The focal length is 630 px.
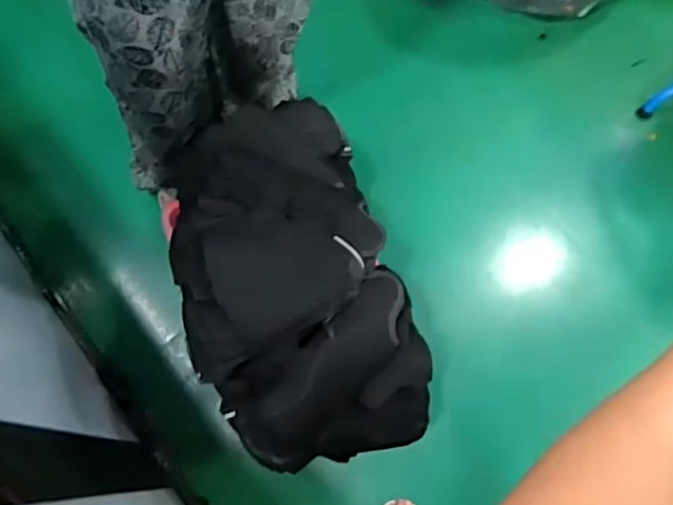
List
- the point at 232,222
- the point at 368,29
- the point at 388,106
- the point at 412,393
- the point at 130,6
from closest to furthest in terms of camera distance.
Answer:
the point at 130,6
the point at 232,222
the point at 412,393
the point at 388,106
the point at 368,29

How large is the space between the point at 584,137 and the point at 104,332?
1184 millimetres

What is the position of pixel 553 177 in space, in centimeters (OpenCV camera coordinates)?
(51.3, -17.8, 150.4)

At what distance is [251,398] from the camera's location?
90.7 cm

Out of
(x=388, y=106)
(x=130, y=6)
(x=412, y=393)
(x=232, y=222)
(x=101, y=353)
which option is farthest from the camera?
(x=388, y=106)

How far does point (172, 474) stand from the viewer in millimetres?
1236

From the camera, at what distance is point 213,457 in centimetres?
126.0

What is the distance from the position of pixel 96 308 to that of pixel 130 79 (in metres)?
0.666

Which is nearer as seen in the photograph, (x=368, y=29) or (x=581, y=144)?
(x=581, y=144)

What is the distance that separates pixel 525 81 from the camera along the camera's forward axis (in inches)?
59.05

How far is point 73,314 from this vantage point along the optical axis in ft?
4.515

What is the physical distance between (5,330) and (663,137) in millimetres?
1460

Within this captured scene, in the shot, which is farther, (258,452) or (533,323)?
(533,323)

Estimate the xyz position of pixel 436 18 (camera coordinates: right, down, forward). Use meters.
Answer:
(0.271, -0.635, 1.718)

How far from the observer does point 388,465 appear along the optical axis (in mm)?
1293

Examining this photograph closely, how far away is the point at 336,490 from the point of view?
125.8 cm

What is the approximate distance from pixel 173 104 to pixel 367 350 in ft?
1.570

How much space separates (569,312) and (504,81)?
0.556 meters

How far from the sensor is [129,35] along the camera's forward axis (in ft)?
2.691

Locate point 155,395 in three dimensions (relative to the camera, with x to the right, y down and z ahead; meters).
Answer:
(-0.380, 0.300, 1.306)

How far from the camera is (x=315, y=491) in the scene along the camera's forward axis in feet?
4.125

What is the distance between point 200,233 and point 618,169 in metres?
1.054

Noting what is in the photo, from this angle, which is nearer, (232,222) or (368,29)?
(232,222)
